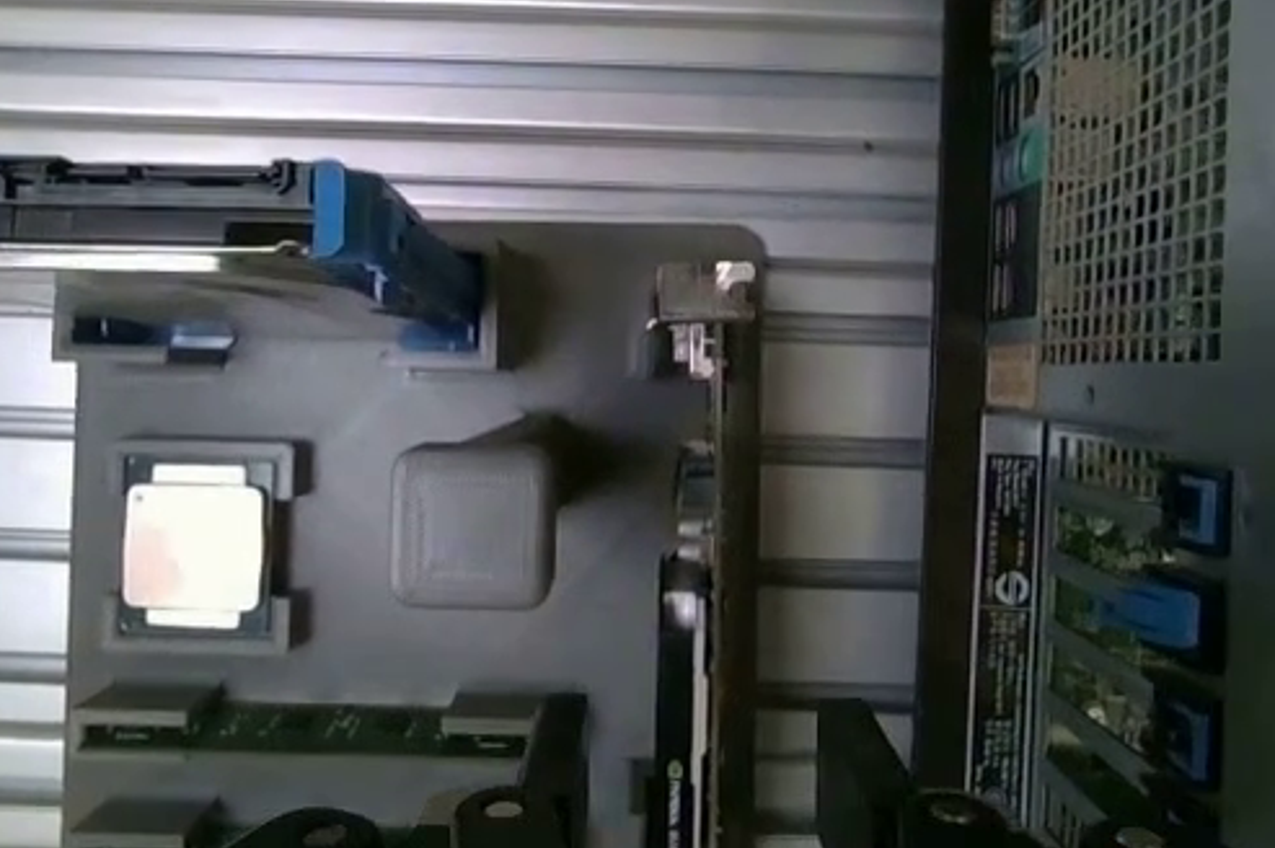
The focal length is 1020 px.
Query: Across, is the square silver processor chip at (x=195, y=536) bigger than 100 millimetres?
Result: no
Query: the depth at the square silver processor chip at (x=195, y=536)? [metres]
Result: 0.307 metres
